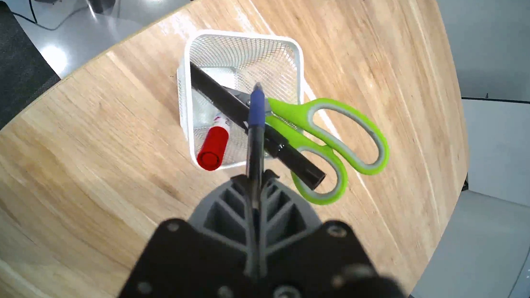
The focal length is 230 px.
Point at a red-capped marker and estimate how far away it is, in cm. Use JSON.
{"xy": [213, 149], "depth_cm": 15.6}
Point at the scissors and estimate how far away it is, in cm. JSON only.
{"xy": [332, 139], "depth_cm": 17.2}
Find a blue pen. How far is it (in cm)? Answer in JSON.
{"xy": [256, 113], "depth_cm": 15.1}
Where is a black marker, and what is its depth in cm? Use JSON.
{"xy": [232, 103], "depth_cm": 19.2}
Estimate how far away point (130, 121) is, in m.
0.23
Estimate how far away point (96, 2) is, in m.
0.65
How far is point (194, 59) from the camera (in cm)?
22.3
